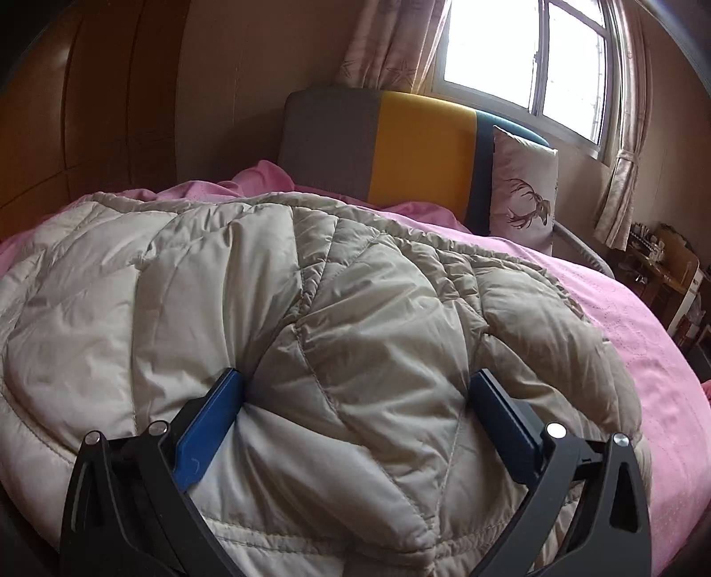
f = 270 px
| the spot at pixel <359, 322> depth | 0.107 meters |
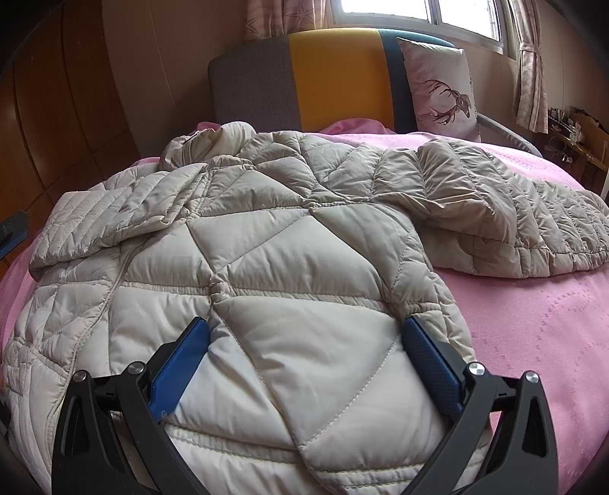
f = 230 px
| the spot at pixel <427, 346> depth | 0.078 meters |
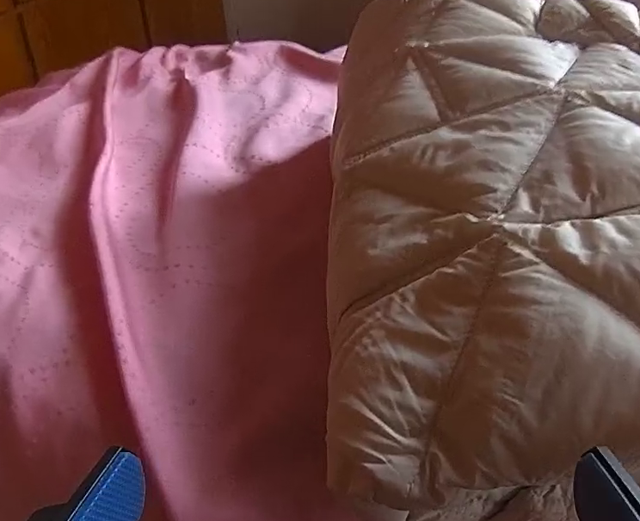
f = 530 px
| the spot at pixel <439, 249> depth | 0.183 meters |
